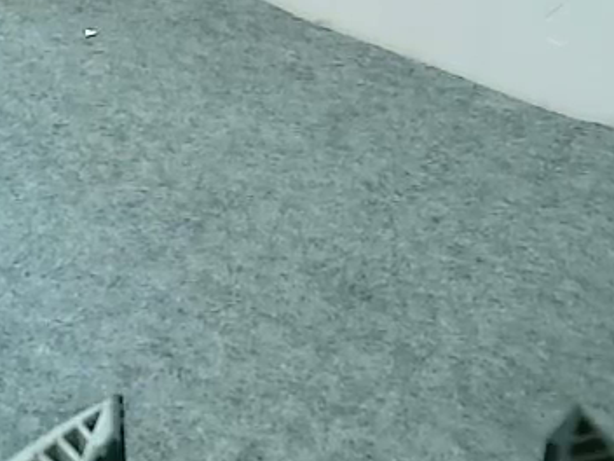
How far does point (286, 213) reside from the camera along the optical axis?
377mm

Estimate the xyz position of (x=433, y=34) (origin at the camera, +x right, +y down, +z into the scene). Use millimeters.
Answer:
(72, -114, 481)

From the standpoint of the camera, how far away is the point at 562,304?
35.5 centimetres

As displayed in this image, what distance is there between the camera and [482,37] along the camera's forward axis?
1.537 feet

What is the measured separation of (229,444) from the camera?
0.922ft

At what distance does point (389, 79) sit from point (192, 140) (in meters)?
0.130

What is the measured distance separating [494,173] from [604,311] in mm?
94

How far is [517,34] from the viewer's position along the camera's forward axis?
45.9cm

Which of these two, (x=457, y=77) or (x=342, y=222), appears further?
(x=457, y=77)

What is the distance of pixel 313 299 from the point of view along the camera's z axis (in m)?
0.339

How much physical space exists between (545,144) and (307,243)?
0.510ft

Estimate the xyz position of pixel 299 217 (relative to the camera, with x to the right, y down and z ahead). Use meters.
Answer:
(-0.004, -0.006, 0.376)

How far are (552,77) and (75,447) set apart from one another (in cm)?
40.9

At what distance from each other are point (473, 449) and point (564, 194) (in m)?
0.166

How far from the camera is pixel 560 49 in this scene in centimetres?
45.2

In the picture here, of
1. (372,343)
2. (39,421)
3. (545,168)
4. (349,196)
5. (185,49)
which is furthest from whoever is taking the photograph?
(185,49)

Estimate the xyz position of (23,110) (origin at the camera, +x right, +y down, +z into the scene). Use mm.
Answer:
(-151, -64, 411)

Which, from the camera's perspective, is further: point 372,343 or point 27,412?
point 372,343

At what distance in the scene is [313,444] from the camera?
0.939ft

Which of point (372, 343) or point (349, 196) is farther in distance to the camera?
point (349, 196)

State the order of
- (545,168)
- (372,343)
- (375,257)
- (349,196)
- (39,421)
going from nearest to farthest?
1. (39,421)
2. (372,343)
3. (375,257)
4. (349,196)
5. (545,168)

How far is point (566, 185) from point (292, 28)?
19.3 cm

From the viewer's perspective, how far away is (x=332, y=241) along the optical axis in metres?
0.366
